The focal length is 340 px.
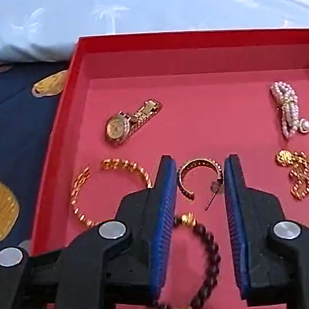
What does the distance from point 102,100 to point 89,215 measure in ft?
0.368

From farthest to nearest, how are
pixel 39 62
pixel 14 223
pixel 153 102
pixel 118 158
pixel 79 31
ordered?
pixel 39 62 > pixel 79 31 > pixel 153 102 > pixel 118 158 > pixel 14 223

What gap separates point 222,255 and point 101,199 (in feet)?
0.304

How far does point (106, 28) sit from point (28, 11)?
4.07 inches

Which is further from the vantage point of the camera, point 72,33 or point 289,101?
point 72,33

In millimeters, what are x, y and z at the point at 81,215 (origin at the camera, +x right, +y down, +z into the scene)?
(-51, 43, 232)

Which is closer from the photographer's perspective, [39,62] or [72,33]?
[72,33]

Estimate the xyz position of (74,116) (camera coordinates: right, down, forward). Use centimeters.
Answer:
(-6.5, -2.9, 27.0)

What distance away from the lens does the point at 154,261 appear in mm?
82

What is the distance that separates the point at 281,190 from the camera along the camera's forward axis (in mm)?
240

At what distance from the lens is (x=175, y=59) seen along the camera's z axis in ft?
0.991

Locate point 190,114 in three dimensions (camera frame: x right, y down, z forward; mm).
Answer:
(30, -34, 289)

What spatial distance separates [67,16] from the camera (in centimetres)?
32.7

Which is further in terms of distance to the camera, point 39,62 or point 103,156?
point 39,62

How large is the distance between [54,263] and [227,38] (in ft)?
0.841

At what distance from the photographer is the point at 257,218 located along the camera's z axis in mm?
91

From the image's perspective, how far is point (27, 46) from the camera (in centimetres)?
31.2

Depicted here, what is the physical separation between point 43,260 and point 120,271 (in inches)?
0.85

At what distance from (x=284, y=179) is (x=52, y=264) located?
0.663 ft

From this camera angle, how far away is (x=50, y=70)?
1.075ft

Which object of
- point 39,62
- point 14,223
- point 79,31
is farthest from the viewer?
point 39,62

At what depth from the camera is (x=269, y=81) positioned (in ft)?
0.999

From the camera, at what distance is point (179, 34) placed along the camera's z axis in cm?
28.3
